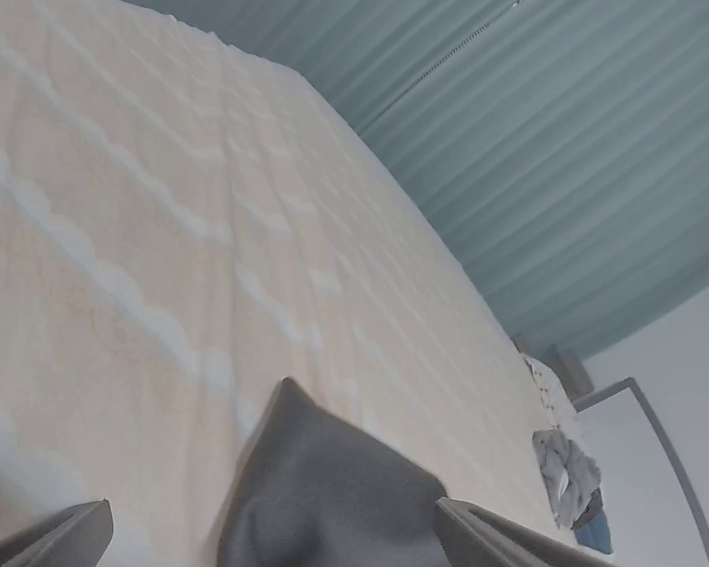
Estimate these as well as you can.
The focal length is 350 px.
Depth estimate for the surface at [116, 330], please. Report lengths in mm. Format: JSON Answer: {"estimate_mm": 107}
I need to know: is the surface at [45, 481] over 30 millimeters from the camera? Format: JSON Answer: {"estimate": true}
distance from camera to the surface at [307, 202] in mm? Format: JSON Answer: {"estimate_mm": 337}
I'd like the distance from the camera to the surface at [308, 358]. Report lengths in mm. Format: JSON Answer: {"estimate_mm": 198}
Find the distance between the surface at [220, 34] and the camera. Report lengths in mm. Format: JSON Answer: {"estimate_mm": 1355}
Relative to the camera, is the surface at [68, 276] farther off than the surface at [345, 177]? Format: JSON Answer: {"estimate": false}
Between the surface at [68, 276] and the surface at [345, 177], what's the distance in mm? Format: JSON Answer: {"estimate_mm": 527}
